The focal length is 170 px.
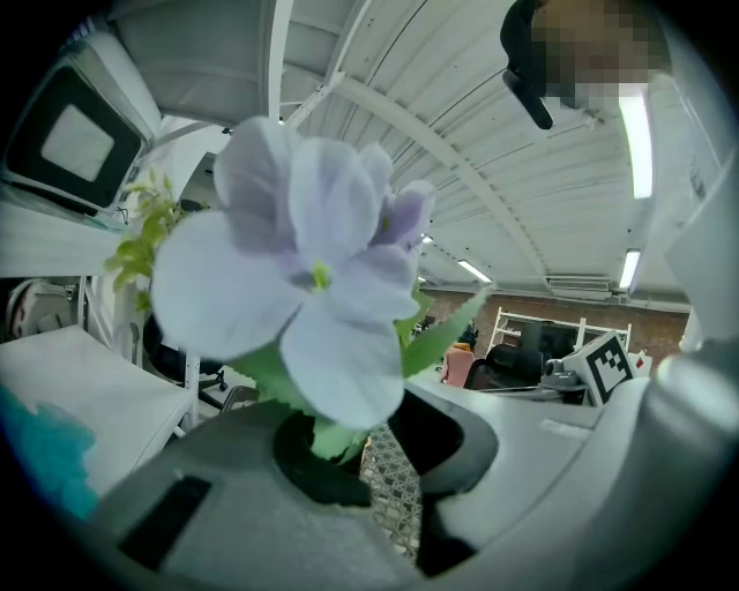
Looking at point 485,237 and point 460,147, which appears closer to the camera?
point 460,147

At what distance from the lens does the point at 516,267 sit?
3081 millimetres

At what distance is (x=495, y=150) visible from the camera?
123.8cm

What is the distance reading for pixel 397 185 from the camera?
2.329 m

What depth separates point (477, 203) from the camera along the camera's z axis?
2.052 metres

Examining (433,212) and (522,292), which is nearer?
(433,212)

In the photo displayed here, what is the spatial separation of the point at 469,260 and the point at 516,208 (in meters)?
1.989

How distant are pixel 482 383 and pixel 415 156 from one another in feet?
7.640

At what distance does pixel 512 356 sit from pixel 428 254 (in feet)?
11.792

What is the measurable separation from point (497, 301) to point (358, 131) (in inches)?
190.15

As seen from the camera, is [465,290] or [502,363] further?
[465,290]

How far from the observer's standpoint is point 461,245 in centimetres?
329.0

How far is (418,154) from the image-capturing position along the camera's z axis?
1673 millimetres

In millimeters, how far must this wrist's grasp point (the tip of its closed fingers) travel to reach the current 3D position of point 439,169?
2409

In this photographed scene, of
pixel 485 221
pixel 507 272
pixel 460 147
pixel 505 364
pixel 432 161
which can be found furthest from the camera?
pixel 507 272

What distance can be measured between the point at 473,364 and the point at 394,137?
2.309 m

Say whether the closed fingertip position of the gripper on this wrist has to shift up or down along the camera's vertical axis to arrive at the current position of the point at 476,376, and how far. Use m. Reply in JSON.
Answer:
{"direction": "down", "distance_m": 0.469}

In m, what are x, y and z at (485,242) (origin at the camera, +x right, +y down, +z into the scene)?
(2.083, -0.932, 2.837)

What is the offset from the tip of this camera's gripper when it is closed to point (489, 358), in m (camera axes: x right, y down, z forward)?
(0.722, 0.356, 0.832)

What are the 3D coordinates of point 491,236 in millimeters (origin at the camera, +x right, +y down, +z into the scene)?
(2030, -983, 2579)

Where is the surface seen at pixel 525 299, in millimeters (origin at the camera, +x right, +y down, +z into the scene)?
(3878, 158, 3591)

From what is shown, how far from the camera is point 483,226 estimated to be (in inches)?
96.50

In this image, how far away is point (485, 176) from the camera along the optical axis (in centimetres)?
160.1

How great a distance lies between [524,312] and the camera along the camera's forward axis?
11.561 ft

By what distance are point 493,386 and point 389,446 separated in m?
0.744

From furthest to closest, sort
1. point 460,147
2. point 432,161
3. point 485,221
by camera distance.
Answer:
point 485,221 → point 432,161 → point 460,147
